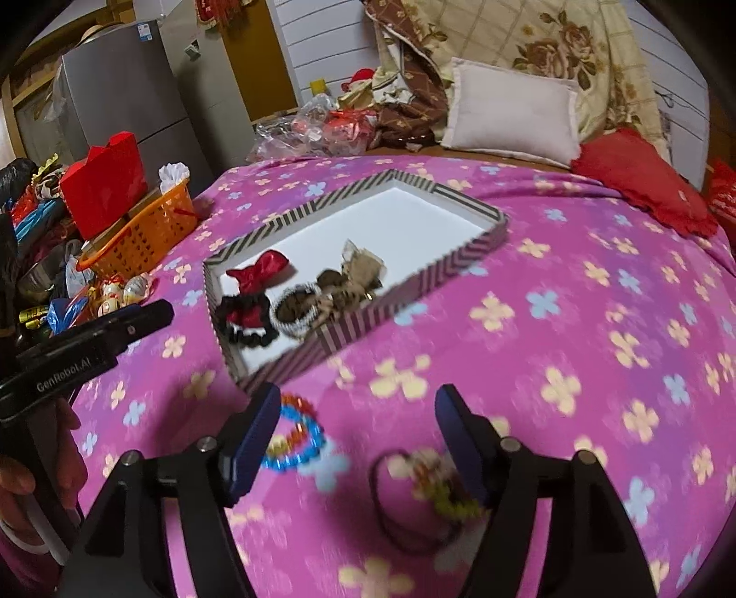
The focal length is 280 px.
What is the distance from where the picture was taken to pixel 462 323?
0.236 metres

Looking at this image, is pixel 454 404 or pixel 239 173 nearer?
pixel 454 404

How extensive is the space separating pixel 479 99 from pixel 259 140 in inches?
26.88

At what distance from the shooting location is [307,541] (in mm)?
141

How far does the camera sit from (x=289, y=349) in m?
0.210

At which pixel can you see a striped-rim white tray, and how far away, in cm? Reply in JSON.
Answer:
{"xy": [464, 260], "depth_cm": 26.6}

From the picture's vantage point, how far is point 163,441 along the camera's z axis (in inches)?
8.29

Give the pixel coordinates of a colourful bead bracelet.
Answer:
(294, 434)

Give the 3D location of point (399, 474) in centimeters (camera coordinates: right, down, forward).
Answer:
(2.9, 10.5, 16.3)

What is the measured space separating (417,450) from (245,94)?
1579mm

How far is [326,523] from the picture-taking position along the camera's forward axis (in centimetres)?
14.9

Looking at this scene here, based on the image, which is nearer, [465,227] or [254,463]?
[254,463]

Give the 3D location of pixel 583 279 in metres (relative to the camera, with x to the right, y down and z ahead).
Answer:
(0.252, -0.039, 0.234)

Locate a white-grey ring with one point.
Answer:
(296, 313)

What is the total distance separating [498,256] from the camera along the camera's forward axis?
28.4cm

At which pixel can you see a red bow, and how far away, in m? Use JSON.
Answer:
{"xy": [258, 273], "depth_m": 0.318}

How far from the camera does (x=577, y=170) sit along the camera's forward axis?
458mm

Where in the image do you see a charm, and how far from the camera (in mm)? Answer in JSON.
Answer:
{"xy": [428, 488], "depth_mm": 153}

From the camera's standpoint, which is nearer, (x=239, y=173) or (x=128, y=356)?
(x=128, y=356)

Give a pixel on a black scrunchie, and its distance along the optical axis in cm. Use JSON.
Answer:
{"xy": [249, 339], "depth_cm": 25.6}

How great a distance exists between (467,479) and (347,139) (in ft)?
2.861

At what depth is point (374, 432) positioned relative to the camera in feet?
0.622

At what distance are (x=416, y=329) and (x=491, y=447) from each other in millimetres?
174
